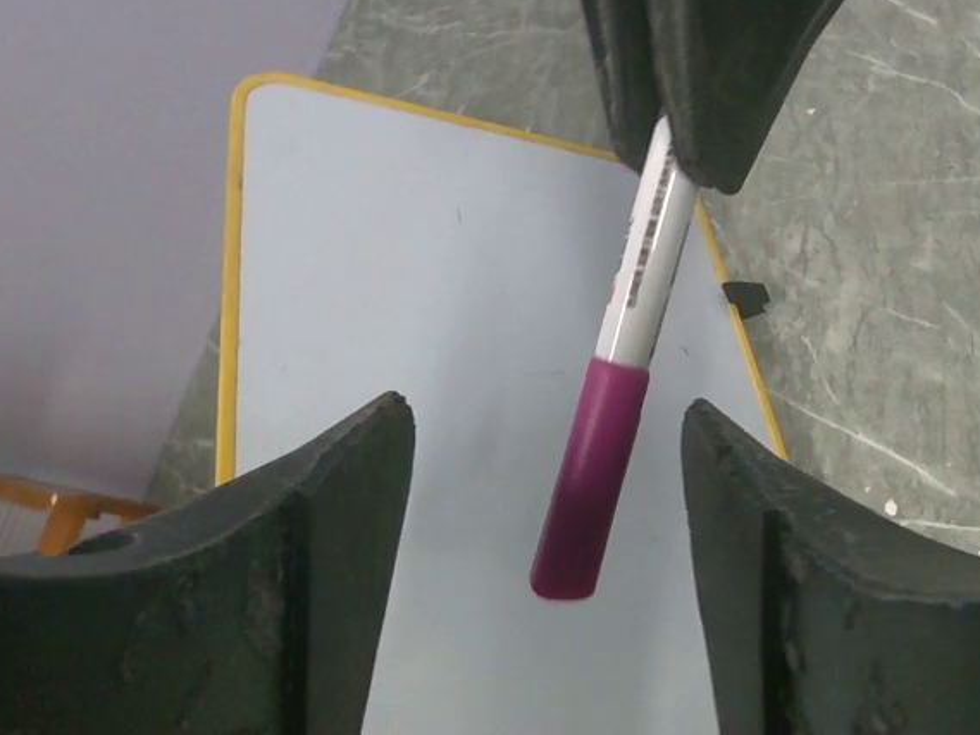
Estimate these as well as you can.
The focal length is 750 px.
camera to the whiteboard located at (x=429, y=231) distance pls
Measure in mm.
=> 353 mm.
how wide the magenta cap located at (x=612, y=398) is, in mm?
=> 10 mm.
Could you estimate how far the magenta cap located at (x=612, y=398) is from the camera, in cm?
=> 12.4 cm.
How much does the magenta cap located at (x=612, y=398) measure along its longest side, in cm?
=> 4.1 cm.
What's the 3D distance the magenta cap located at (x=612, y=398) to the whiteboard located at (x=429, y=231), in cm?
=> 24.8 cm.
